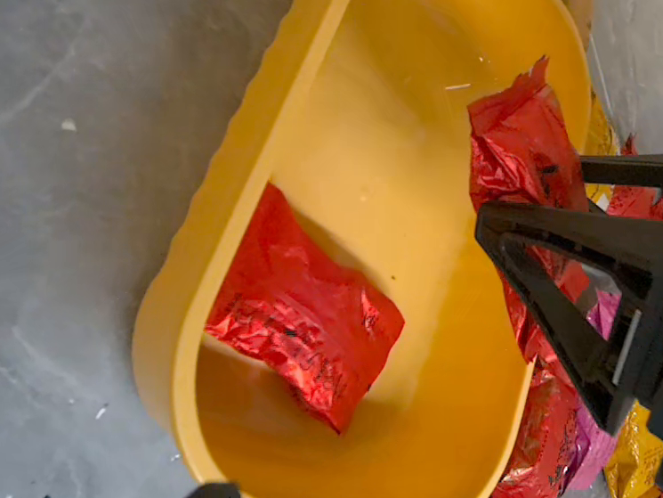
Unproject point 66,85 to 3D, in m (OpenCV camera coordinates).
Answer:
(-0.082, -0.052, 0.227)

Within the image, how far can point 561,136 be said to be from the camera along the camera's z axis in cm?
19.9

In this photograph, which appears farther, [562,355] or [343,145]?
[343,145]

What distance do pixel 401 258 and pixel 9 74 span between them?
0.170 m

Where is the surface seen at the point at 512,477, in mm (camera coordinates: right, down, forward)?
(102, 120, 332)

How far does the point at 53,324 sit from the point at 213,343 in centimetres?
5.1

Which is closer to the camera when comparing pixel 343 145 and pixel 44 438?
pixel 44 438

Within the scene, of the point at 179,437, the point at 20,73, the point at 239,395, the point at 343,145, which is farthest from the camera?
the point at 343,145

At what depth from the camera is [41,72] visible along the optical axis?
22.3 cm

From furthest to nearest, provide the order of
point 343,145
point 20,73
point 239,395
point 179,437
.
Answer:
point 343,145
point 239,395
point 20,73
point 179,437

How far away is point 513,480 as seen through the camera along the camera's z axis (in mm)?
334

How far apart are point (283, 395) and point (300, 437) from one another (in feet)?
0.061

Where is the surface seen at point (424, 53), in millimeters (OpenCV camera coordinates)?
(49, -98, 312)

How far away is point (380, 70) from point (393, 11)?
0.102 feet

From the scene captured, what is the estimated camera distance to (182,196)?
25.0cm

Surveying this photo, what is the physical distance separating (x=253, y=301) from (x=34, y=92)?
3.67 inches

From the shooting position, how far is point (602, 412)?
0.593 ft

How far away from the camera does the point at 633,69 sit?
0.465m

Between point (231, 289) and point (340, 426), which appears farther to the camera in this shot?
point (340, 426)

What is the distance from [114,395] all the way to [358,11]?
0.179 m

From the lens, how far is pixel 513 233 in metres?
0.193

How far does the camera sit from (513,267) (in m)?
0.199

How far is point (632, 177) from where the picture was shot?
0.667 ft
